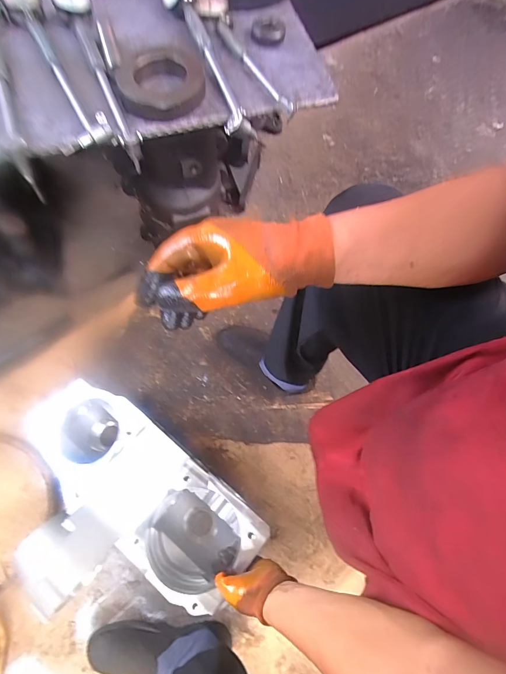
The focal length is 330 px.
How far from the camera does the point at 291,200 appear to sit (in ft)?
3.426

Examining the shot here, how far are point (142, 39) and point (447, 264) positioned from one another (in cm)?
57.5

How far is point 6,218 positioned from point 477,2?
6.088 feet

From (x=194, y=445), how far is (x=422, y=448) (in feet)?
1.692

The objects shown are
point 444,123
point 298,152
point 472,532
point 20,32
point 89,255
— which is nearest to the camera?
point 472,532

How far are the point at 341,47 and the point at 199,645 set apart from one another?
178.3 cm

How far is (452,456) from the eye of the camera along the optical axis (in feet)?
1.019

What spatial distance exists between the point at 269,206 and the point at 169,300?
0.843 meters

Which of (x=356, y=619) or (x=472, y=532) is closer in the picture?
(x=472, y=532)

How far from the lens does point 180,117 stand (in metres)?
0.458

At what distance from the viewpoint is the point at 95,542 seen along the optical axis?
20.86 inches

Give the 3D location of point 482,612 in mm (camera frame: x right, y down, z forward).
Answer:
(167, 202, 238)

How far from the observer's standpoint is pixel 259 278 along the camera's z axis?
0.266 metres

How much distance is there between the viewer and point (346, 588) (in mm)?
650

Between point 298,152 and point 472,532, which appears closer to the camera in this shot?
point 472,532

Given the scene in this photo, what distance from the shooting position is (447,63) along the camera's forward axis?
4.273ft

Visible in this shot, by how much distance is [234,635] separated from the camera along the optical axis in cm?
60.9

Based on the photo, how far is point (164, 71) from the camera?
0.478 m

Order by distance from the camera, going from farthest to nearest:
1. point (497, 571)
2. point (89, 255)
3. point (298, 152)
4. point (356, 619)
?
point (298, 152) > point (89, 255) > point (356, 619) > point (497, 571)

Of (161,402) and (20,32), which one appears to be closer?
(20,32)

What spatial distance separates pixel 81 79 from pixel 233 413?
0.651m

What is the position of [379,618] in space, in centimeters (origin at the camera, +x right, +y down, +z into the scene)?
(12.5, 28.1, 31.7)

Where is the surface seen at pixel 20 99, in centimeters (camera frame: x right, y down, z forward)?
(-32.9, -33.1, 46.6)
